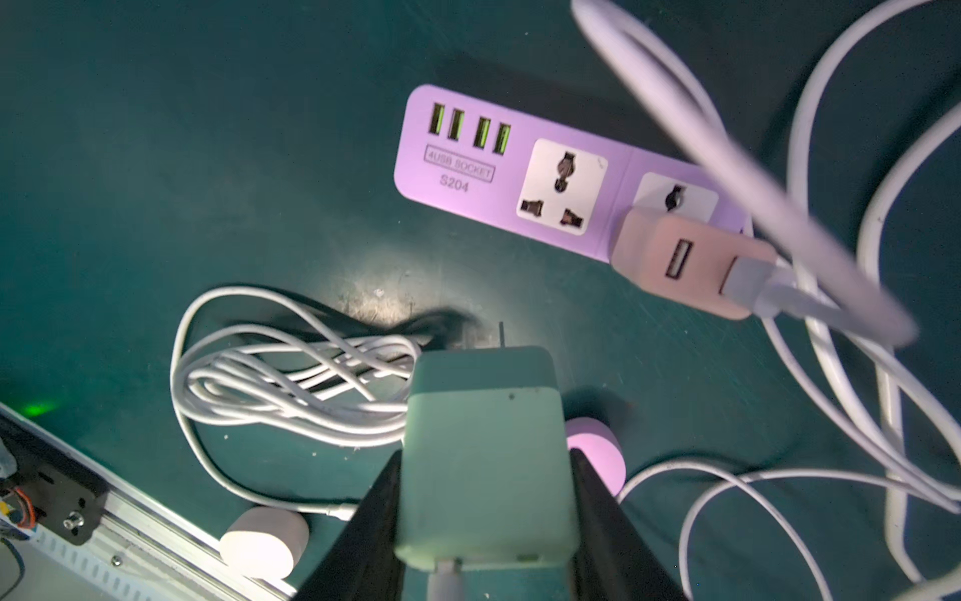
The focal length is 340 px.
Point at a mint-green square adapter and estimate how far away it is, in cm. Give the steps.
Position in the image: (488, 512)
Edges: (401, 463), (567, 455)
Span in the image = √((567 − 401)² + (463 − 455)²) = 166 px
Real span ≈ 3.9 cm
Distance from the camera = focal length × real span ÷ span in the image = 340 × 3.9 ÷ 166 = 8.0 cm
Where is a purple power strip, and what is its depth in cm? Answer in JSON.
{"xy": [488, 186], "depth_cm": 16.2}
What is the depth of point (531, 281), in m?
0.200
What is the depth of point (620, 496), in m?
0.221
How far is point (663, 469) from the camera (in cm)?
21.3
